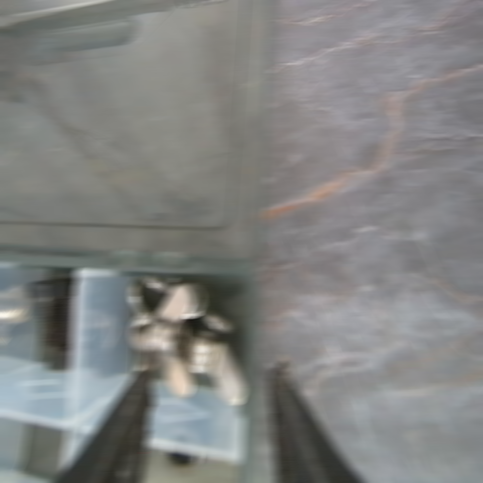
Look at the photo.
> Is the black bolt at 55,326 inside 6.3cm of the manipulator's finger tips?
no
